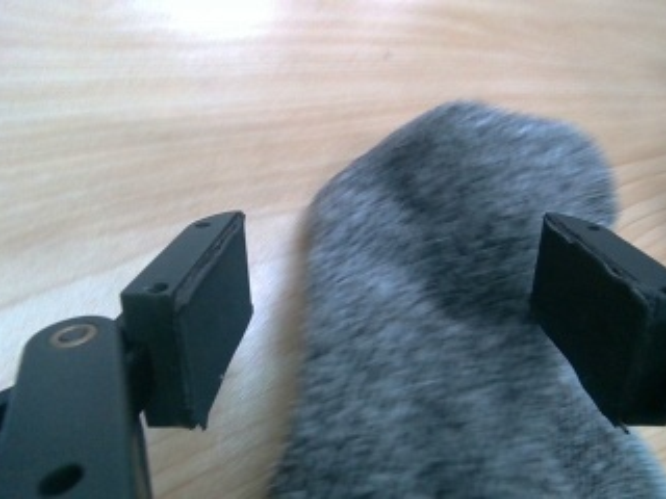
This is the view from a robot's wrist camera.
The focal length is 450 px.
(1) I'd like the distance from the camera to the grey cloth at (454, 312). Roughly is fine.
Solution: About 14 cm.
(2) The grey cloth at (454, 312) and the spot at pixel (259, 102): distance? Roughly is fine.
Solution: About 11 cm.
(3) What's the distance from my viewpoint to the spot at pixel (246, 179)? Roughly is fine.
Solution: About 16 cm.
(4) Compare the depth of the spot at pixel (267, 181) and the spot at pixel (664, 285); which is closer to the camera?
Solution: The spot at pixel (664, 285).
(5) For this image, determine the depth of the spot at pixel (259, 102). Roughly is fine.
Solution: About 17 cm.
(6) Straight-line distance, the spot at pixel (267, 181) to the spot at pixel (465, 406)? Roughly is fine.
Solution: About 10 cm.
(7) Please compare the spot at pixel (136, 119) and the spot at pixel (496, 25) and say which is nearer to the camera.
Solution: The spot at pixel (136, 119).
